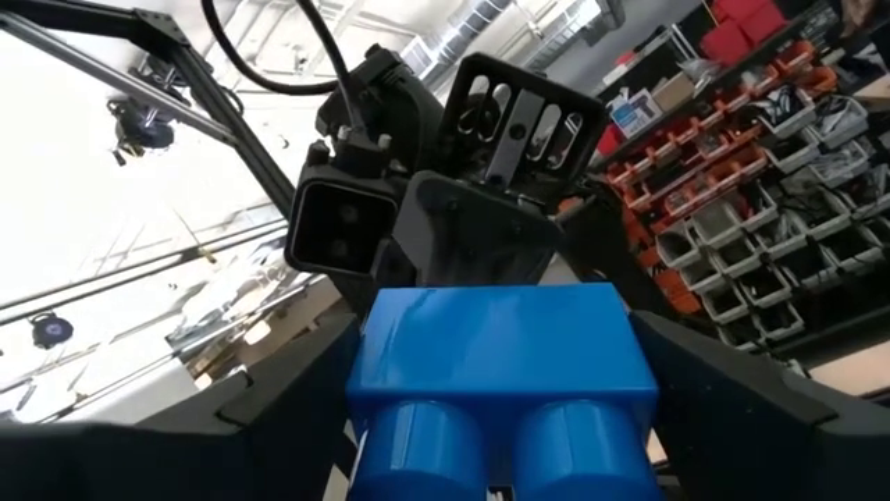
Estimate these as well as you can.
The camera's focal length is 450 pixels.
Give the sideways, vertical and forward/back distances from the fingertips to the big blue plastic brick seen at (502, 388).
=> Right by 0.0 cm, then down by 0.0 cm, then back by 2.3 cm
